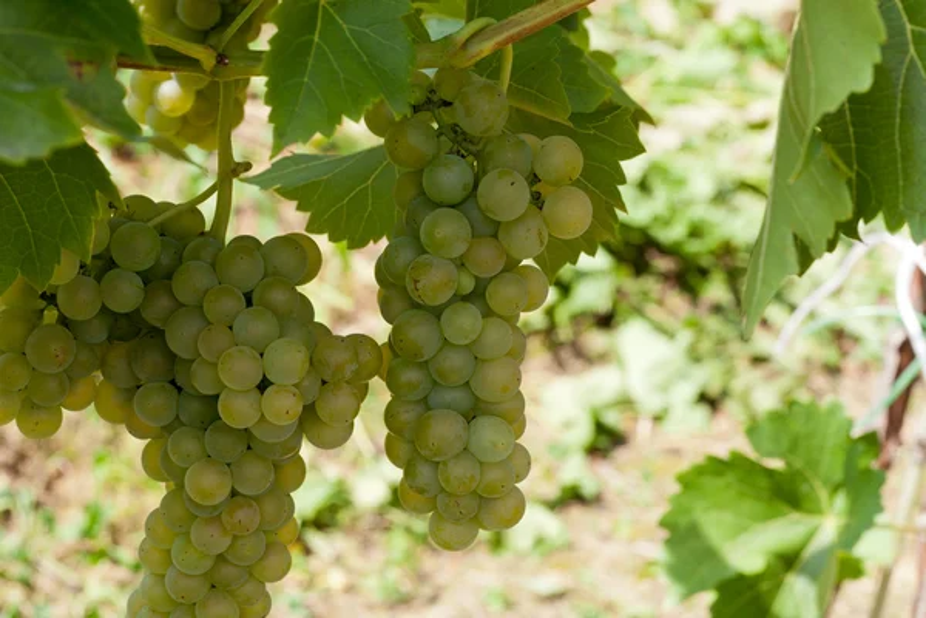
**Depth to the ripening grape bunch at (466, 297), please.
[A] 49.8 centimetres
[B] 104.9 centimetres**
[A] 49.8 centimetres

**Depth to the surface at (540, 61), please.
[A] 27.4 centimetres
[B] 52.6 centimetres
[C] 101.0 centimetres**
[B] 52.6 centimetres

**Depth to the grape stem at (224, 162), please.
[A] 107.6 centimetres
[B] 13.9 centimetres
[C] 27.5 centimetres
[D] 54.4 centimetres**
[D] 54.4 centimetres

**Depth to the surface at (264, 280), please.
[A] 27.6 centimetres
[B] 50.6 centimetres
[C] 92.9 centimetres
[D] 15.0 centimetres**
[B] 50.6 centimetres

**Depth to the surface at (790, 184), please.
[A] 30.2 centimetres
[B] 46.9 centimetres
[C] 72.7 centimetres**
[B] 46.9 centimetres

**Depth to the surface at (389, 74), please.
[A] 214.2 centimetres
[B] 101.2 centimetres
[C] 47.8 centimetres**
[C] 47.8 centimetres

